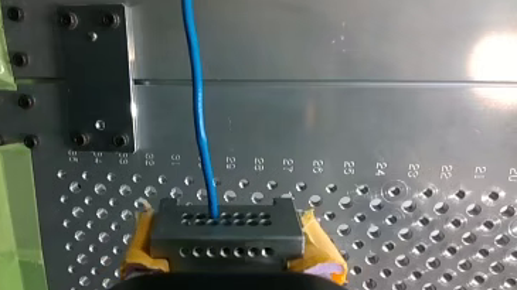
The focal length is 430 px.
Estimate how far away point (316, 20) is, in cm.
26.4
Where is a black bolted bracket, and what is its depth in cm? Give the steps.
Pixel: (92, 26)
Endpoints: (90, 7), (102, 150)
Size in the image = sqrt((102 - 90)^2 + (150 - 7)^2) = 144 px
Real size ≈ 9.8 cm
Distance = focal length * real size / size in the image = 430 * 9.8 / 144 = 29.3 cm
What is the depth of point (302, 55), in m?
0.27
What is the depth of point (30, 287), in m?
0.36
